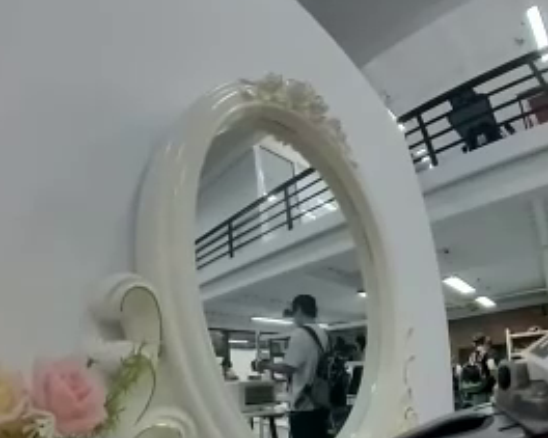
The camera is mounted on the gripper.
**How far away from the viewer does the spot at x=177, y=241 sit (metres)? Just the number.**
0.312

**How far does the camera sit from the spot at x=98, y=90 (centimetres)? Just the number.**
38.6

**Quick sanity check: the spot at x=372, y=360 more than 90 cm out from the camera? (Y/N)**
N

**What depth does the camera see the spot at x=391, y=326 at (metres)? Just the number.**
0.601

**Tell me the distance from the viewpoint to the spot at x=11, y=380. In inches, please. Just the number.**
3.6

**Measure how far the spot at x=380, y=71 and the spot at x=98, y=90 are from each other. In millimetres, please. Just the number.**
4829

